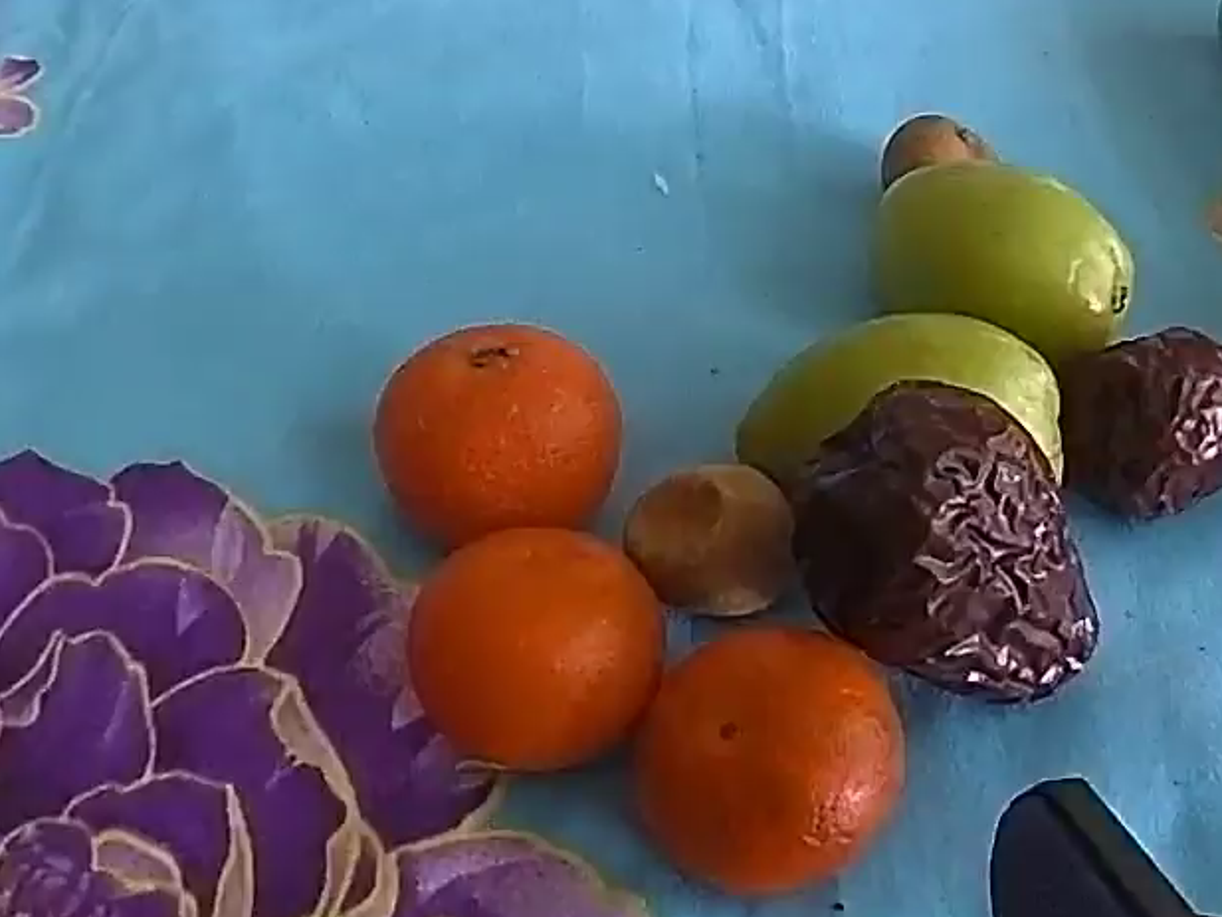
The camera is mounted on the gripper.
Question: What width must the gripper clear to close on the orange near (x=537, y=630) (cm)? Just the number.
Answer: 3.4

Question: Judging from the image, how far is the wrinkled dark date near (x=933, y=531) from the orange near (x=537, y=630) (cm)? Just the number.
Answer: 5.2

